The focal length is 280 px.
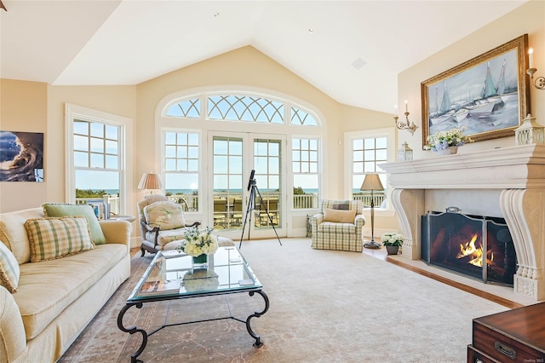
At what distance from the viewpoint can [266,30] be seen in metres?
4.99

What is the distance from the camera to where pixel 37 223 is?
2.43 m

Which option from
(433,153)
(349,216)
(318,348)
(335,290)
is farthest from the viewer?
(349,216)

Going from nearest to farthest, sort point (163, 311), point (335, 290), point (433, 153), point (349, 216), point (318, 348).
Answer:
point (318, 348) → point (163, 311) → point (335, 290) → point (433, 153) → point (349, 216)

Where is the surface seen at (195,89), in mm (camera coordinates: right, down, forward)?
(-1494, -1774, 5473)

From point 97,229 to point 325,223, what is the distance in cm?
339

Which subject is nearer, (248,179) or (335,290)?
(335,290)

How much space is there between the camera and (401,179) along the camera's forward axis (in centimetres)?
412

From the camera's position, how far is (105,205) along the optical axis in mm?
4141

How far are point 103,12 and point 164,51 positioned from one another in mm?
1522

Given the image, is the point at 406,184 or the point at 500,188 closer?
the point at 500,188

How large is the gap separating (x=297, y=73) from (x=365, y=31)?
7.33 feet

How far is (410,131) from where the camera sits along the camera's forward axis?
14.0 ft

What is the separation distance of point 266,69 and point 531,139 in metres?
4.65

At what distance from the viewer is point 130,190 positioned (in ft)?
16.5

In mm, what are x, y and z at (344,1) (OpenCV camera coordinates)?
(918, -2297, 3602)

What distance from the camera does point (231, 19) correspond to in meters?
4.38

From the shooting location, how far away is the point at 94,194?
4602 mm

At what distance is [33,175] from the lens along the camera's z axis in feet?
12.5

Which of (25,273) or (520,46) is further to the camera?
(520,46)

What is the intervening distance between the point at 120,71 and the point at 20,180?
206 cm

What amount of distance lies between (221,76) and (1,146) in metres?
3.60

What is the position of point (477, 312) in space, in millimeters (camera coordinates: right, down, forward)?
(1772, 1131, 2443)
